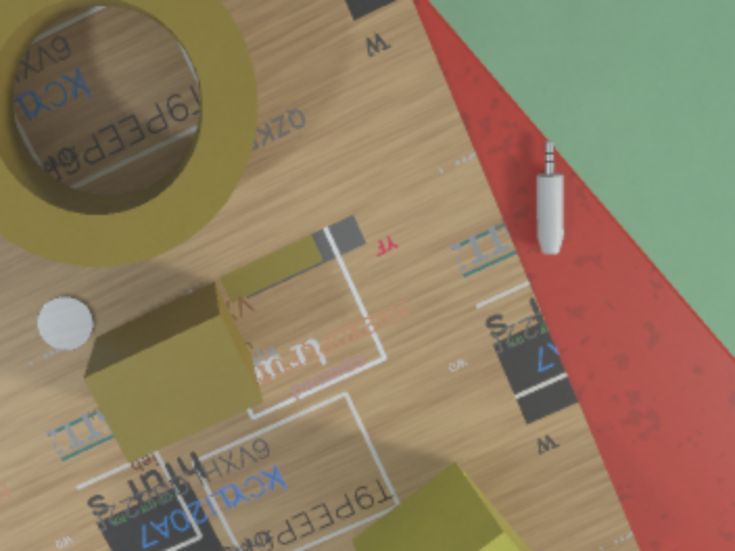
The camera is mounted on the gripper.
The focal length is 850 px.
- farther from camera: the block at (x=172, y=372) than the plug at (x=550, y=205)? (Y/N)
- N.
- Depth reading at the coin at (x=65, y=322)?
- 13.5 in.
- distance camera the spot at pixel (x=109, y=341)
- 13.2 in.
- If you measured from the camera, would the spot at pixel (x=397, y=24) or the spot at pixel (x=662, y=232) be closer?
- The spot at pixel (x=397, y=24).
- What's the distance from my viewpoint to the spot at pixel (x=401, y=389)?
- 15.1 in.
